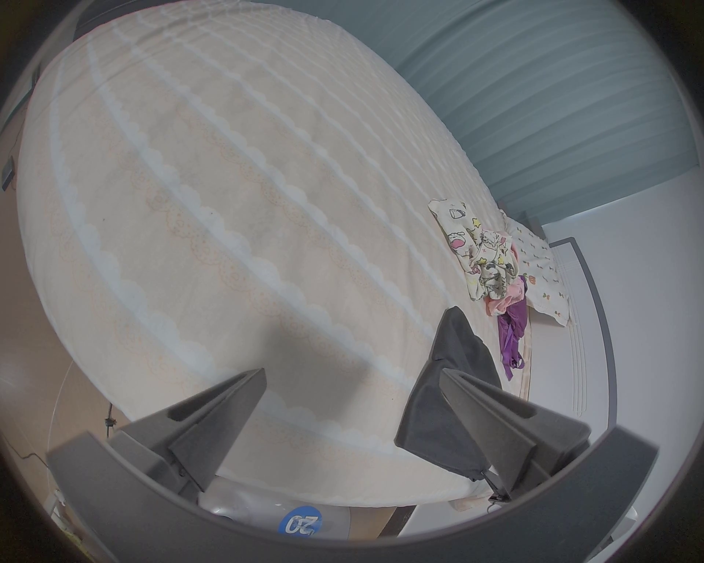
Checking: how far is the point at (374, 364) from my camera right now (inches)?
Roughly 7.0 in.
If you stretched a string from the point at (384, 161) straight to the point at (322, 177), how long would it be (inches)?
Roughly 5.6 in.
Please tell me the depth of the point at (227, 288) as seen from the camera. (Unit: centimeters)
Roughly 11.9 cm.
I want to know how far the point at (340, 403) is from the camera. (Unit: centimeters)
Roughly 14.7 cm.
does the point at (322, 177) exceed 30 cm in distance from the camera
No.
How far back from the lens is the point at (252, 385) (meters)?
Roughly 0.075 m.
